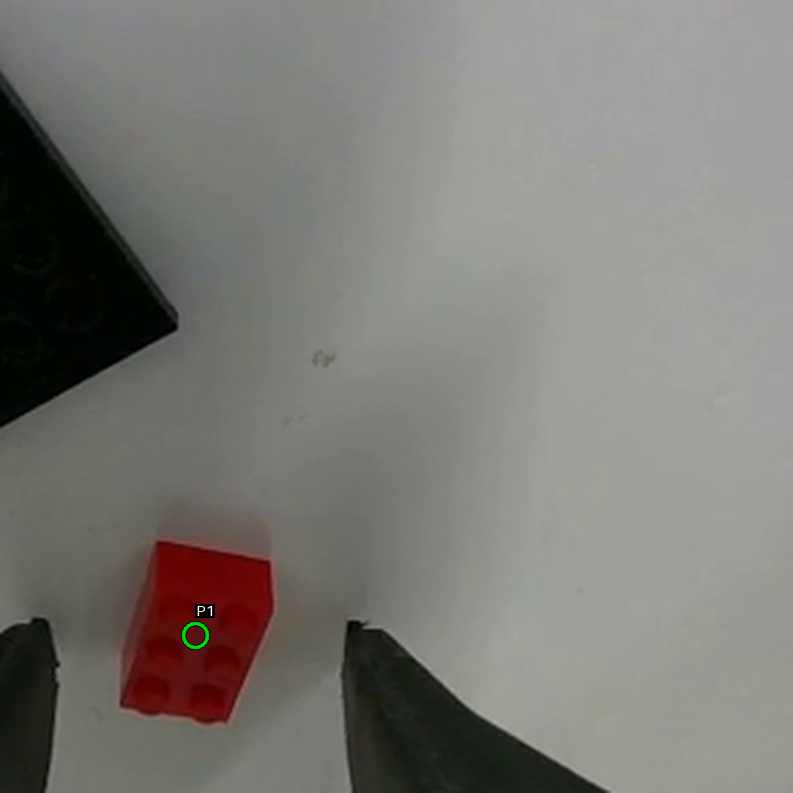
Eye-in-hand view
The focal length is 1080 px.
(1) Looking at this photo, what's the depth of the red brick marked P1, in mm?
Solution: ~141mm
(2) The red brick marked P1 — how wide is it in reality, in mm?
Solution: ~17mm
